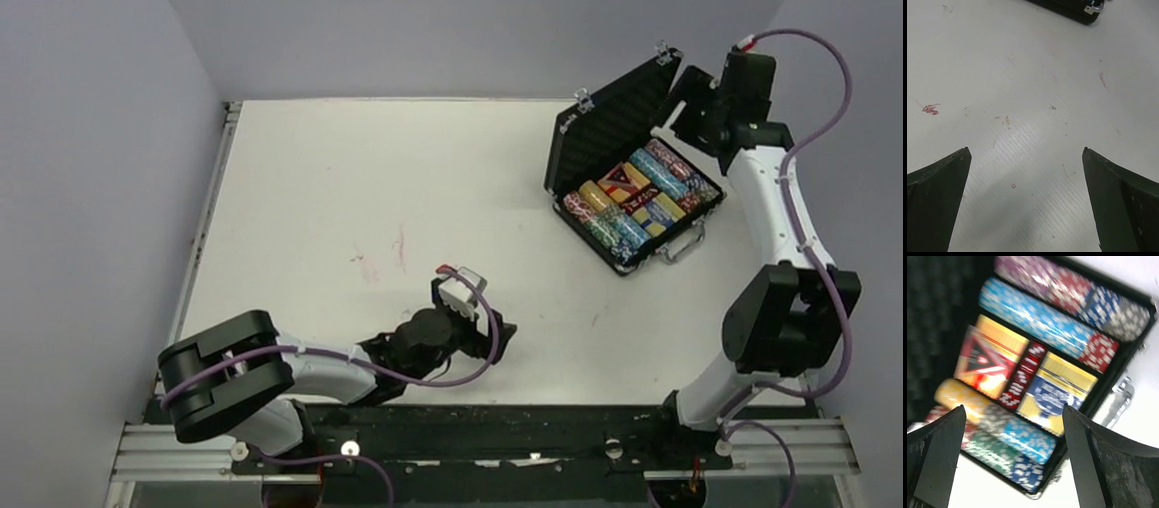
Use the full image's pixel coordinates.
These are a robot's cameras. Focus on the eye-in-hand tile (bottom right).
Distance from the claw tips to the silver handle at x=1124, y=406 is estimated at 185 mm.
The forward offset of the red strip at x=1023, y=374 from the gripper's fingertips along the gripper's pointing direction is 101 mm.
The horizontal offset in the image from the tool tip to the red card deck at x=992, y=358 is 32 mm to the left.
